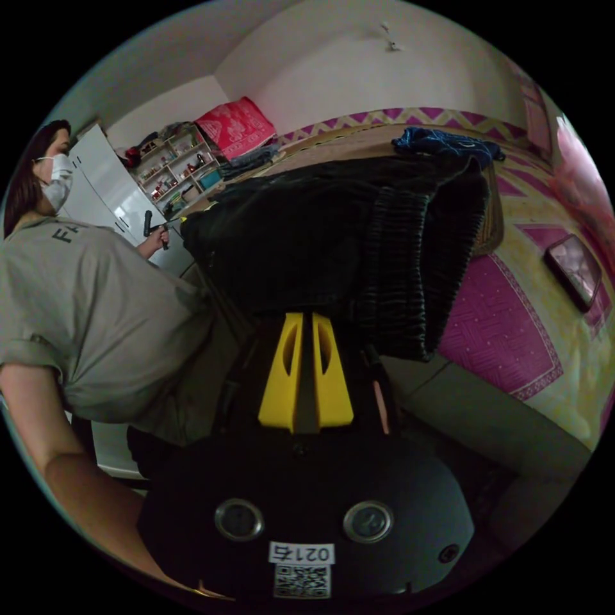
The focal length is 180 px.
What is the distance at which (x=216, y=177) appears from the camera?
2.39m

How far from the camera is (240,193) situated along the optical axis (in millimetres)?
666

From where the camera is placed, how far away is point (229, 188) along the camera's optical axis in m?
0.91

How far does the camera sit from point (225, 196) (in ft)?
2.56

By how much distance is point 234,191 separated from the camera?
78.3cm

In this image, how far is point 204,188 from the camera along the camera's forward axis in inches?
93.97

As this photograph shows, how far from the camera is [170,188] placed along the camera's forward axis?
79.91 inches

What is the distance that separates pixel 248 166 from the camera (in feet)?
3.21

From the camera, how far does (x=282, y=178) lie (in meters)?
0.61

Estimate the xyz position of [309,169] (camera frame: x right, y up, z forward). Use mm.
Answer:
(23, 532, 570)
